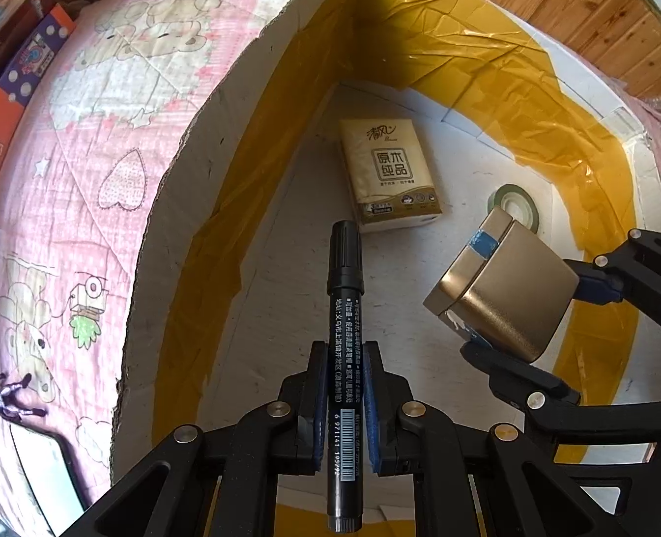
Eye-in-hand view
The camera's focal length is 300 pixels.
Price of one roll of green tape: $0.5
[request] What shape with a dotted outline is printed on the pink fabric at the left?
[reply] A heart
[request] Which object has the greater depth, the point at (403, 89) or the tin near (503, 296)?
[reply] The point at (403, 89)
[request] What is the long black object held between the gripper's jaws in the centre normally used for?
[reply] It is used for writing or marking on surfaces.
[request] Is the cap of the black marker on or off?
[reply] On
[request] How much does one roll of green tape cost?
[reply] $0.5
